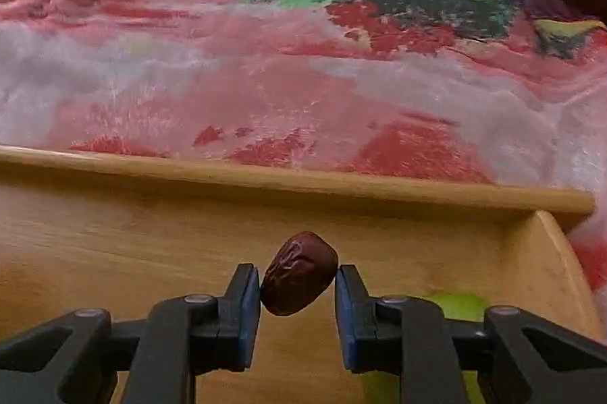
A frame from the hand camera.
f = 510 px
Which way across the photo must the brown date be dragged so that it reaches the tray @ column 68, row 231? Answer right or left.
left
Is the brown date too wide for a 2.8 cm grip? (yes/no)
no
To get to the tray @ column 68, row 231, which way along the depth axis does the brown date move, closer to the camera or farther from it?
farther
